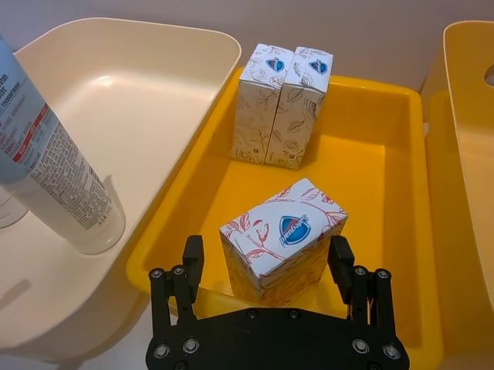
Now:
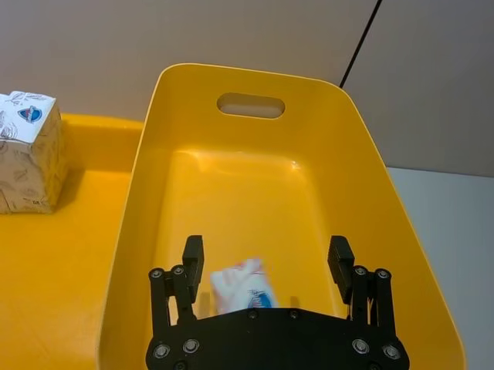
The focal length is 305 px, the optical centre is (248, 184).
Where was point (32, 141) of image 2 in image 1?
[325, 91]
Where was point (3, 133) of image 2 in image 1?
[303, 81]
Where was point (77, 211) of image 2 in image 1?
[318, 172]
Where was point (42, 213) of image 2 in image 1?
[288, 169]
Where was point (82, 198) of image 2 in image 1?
[321, 160]
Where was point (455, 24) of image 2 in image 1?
out of view
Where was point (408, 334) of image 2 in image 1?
out of view
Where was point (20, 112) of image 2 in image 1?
[310, 64]
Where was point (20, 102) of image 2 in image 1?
[307, 55]
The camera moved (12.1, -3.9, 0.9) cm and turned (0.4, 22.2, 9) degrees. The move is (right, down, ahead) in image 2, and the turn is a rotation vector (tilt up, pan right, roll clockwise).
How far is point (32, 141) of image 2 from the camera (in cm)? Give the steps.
Same point in image 1: (325, 91)
Lens distortion: small
Corrected for the turn = (325, 91) rotated by (-0.4, -22.2, -9) degrees = (190, 93)
Shift in x = 190 - 32 = 158 px
Pixels from centre = 190 - 248 = -58 px
Depth = (focal length · move right - pixels from centre · move ahead) / shift = (305 · 12.1 - (-58) · 0.9) / 158 = (3690.5 - (-52.2)) / 158 = 3742.7 / 158 = 23.7 cm
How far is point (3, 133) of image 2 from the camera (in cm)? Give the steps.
Same point in image 1: (303, 81)
Lens distortion: small
Corrected for the turn = (303, 81) rotated by (-0.4, -22.2, -9) degrees = (167, 84)
Shift in x = 167 - 3 = 164 px
Pixels from centre = 167 - 248 = -81 px
Depth = (focal length · move right - pixels from centre · move ahead) / shift = (305 · 12.1 - (-81) · 0.9) / 164 = (3690.5 - (-72.9)) / 164 = 3763.4 / 164 = 22.9 cm
